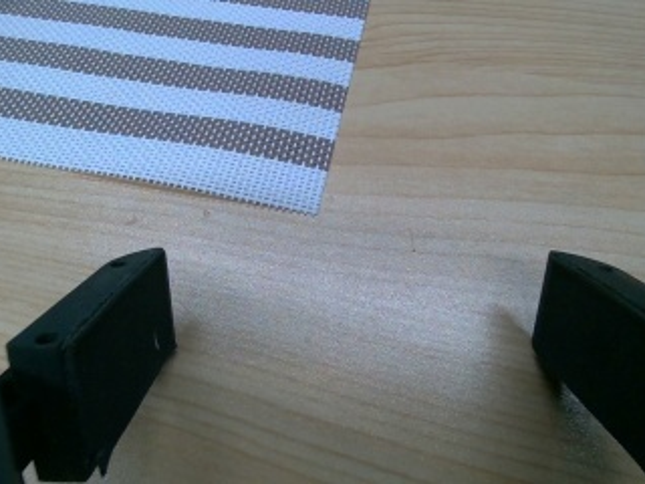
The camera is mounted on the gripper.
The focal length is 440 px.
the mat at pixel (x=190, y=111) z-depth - 13.3 centimetres.
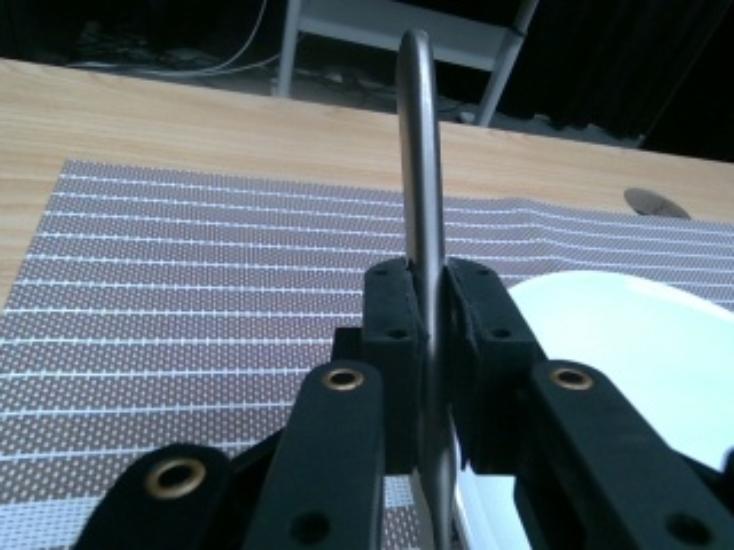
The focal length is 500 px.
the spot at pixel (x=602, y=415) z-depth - 6.1 centimetres.
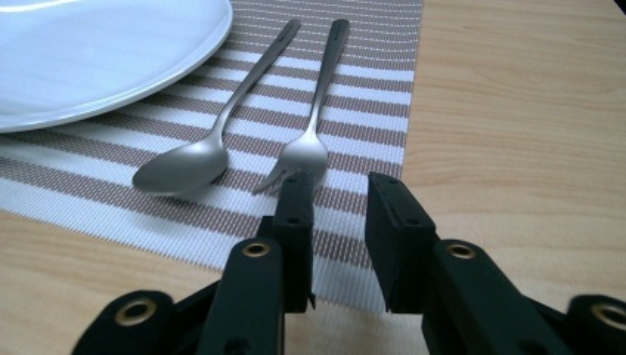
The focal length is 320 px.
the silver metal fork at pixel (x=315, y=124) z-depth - 17.1 centimetres.
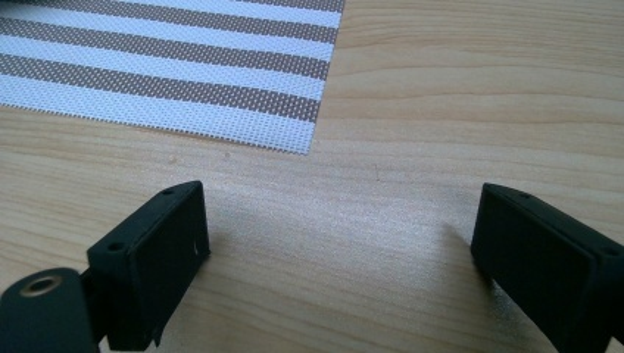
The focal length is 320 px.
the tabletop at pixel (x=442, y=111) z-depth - 12.7 centimetres.
